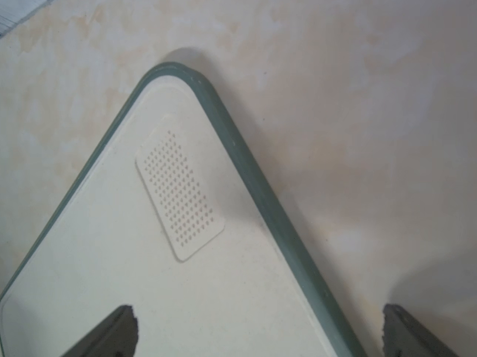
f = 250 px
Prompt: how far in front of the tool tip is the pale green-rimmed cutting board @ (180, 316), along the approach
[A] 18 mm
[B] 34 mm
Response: [B] 34 mm

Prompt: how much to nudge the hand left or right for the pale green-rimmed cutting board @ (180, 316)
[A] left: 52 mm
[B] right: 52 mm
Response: [A] left: 52 mm

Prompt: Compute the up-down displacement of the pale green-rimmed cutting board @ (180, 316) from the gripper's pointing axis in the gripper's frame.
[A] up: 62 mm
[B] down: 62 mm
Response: [B] down: 62 mm

